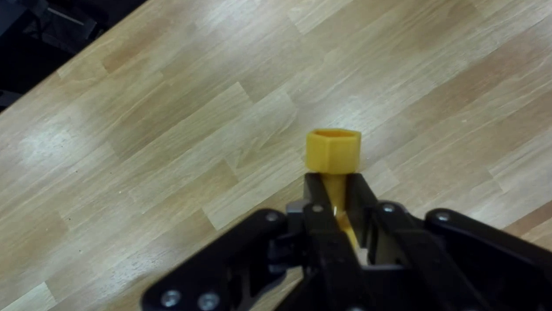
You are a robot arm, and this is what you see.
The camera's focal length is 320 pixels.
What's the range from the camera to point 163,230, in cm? Approximately 32 centimeters
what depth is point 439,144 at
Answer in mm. Approximately 284 millimeters
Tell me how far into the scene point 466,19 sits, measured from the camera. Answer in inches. Approximately 11 inches
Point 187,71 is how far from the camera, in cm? Approximately 31 centimeters
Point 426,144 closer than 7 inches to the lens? No
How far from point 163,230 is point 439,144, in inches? Approximately 11 inches
